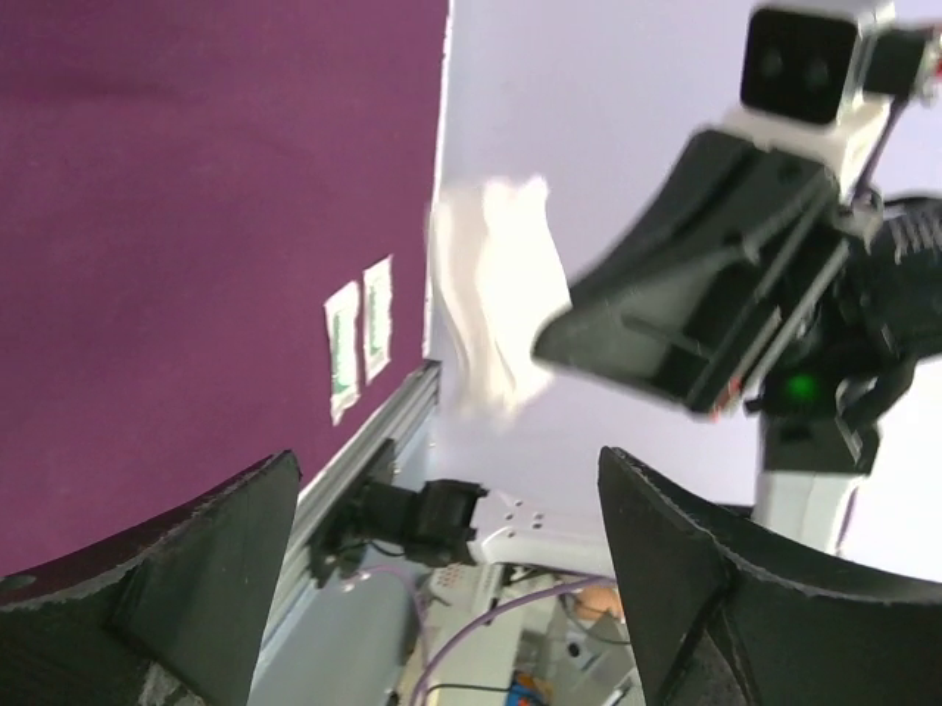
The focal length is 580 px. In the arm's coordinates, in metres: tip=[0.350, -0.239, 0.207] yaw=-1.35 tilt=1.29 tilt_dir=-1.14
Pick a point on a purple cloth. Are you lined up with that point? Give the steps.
Purple cloth: at (214, 158)
Spot straight below the gripper: left of the picture
Error right in the picture ≈ 0.174 m
Error up in the picture ≈ 0.004 m
Picture right, in the arm's axes = (cos(yaw), sin(yaw)) = (cos(-1.35), sin(-1.35)) = (0.219, -0.976)
Picture up, in the arm's axes = (-sin(yaw), cos(yaw)) = (0.976, 0.219)
Move = error right * picture right + error up * picture up = 0.174 * (0.219, -0.976) + 0.004 * (0.976, 0.219) = (0.042, -0.169) m
New position = tip + move = (0.350, -0.239) + (0.042, -0.169) = (0.392, -0.408) m
Distance to move = sqrt(0.042^2 + (-0.169)^2) = 0.174 m
Lined up (within 0.02 m)? 0.174 >= 0.02, so no
